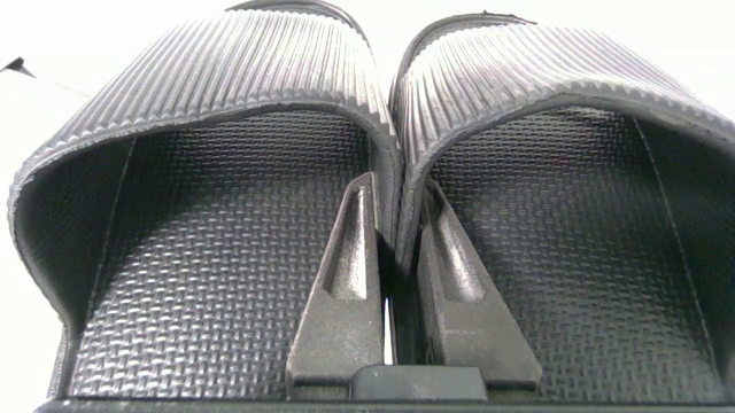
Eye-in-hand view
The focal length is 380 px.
Q1. distance camera the black slippers @ (230, 230)
1: 15.9 cm 2: 28.3 cm
A1. 1

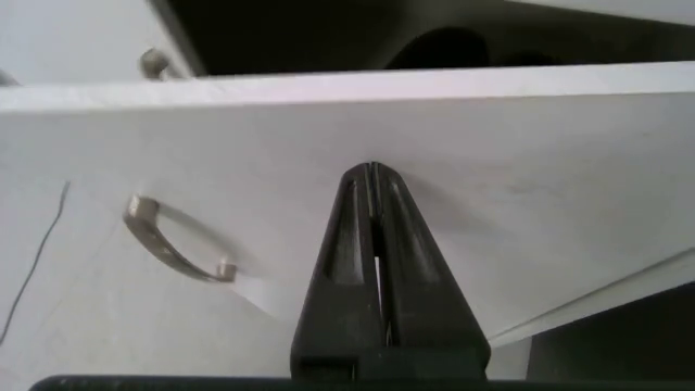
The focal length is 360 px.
Q2. distance camera the spot at pixel (124, 319)
1: 138.8 cm 2: 88.9 cm 3: 216.7 cm
A2. 2

